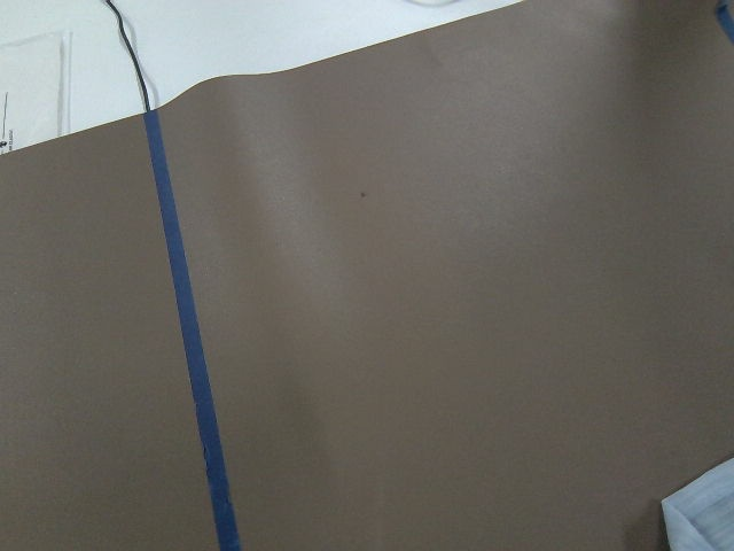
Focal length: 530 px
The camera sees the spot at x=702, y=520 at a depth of 250 mm.
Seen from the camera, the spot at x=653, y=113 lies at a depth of 344 mm.
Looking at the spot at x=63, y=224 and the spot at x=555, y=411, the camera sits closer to the spot at x=555, y=411.
